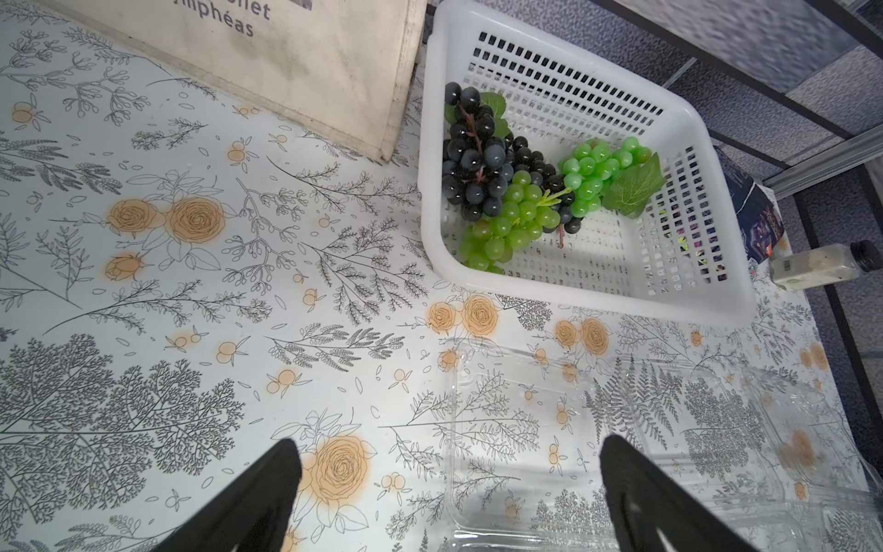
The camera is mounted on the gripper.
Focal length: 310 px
If I rotate the picture 90 degrees clockwise, is the gripper above or below the green leaf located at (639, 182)? Answer: above
As the wrist camera sees it, which direction, left or right, brings the gripper toward contact with the green leaf? Answer: right
